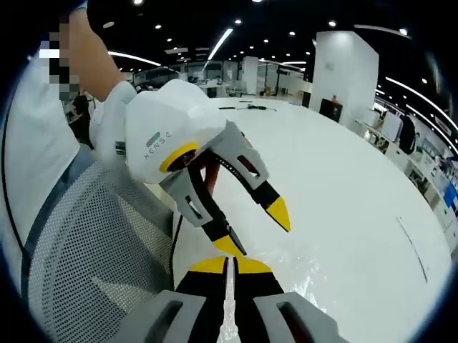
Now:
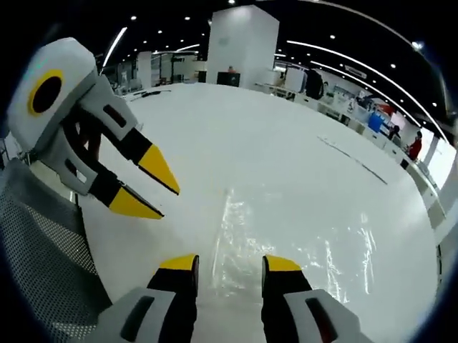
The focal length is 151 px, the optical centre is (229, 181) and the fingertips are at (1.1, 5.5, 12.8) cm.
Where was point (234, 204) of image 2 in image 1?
[308, 261]
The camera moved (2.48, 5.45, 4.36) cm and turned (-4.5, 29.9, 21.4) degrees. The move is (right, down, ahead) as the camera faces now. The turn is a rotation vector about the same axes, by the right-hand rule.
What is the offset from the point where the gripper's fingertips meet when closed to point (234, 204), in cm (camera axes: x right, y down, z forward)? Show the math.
Same point in image 1: (308, 261)
Lens distortion: too large to triangulate
Depth by eye ~ 19.1 cm
Right of the camera = (x - centre x) * depth / focal length = (234 - 229) * 19.1 / 151 = 0.6 cm
Down from the camera = (y - centre y) * depth / focal length = (204 - 181) * 19.1 / 151 = 2.9 cm
From the fingertips = (right, down, depth) - fingertips = (0.6, 2.9, 19.1) - (1.1, 5.5, 12.8) = (-0.5, -2.6, 6.3) cm
Between the fingers? no
